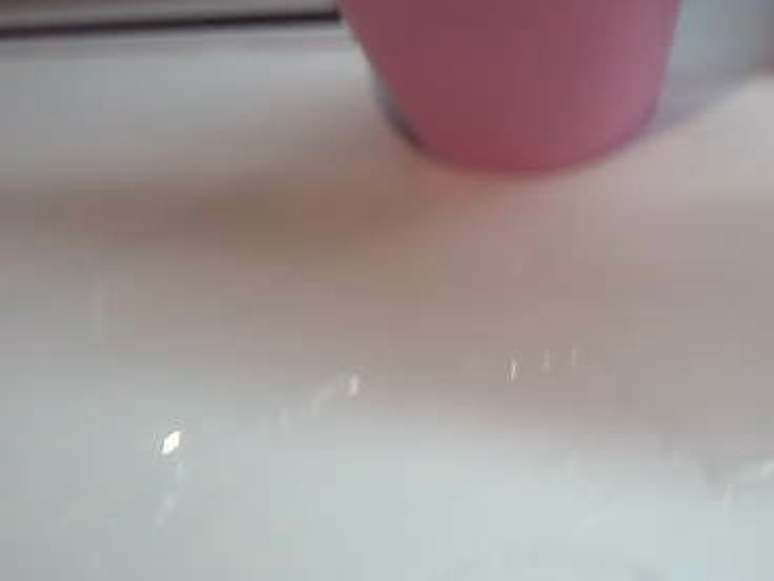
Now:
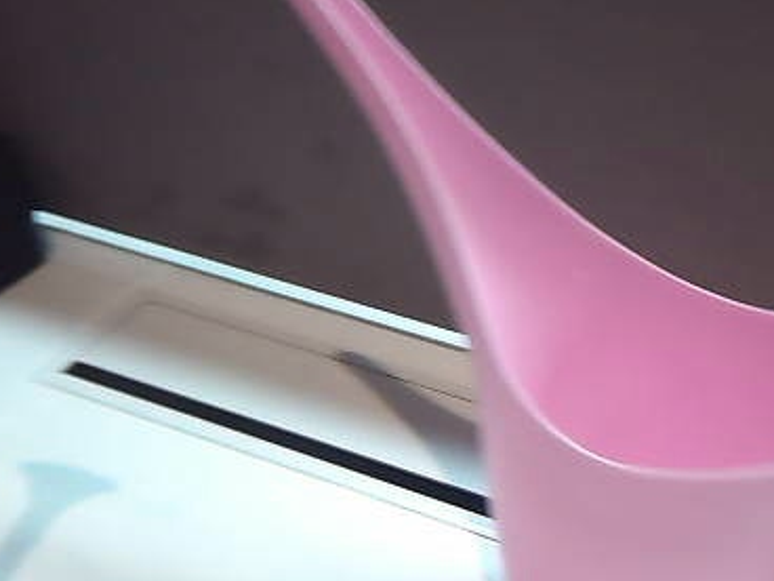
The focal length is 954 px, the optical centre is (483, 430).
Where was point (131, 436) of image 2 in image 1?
out of view
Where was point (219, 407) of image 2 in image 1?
[71, 24]
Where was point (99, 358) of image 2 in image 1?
out of view
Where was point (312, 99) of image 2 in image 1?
out of view
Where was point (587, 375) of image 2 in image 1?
out of view
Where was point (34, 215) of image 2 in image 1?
out of view
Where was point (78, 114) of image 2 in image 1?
out of view
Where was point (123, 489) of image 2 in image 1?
out of view
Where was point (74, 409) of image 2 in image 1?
out of view
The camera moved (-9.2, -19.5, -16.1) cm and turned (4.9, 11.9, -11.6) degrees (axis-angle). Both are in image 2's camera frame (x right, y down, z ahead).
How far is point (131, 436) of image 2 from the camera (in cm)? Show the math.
In image 1: out of view, so can't triangulate
Depth by eye ≈ 58.5 cm
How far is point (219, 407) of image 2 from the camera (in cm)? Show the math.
In image 1: (71, 24)
Lens distortion: small
Without the rotation = (71, 24) rotated by (-4.9, -11.9, 11.6) degrees = (-74, -21)
Parallax in y = -21 - 407 = -428 px
Pixels from centre = -21 - 430 = -451 px
Depth = (focal length * move down - pixels from centre * move ahead) / parallax = (954 * (-19.5) - (-451) * (-16.1)) / (-428) = (-18603 - 7261.1) / (-428) = -25864.1 / (-428) = 60.4 cm
